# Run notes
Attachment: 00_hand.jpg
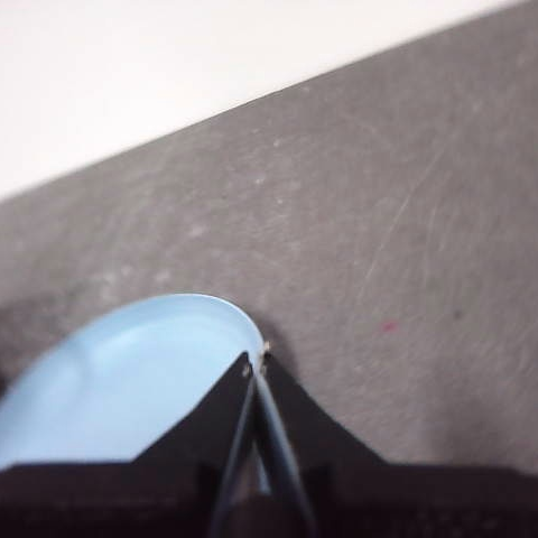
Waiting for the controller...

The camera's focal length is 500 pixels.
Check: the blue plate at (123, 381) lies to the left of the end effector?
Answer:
Yes.
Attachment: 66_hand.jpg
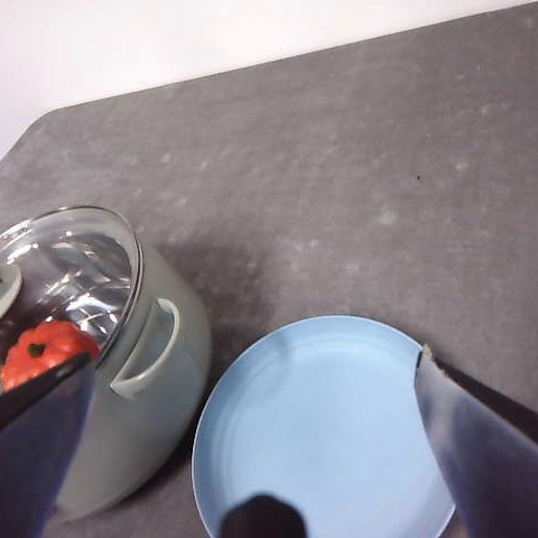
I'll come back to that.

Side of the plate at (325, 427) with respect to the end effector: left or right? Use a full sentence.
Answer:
Aligning the TCP with the plate at (325, 427) requires a shift to the right.
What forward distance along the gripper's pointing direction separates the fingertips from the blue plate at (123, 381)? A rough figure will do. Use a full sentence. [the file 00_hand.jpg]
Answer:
Moving straight along its axis, the tool tip reaches the level of the blue plate at (123, 381) after 18 cm.
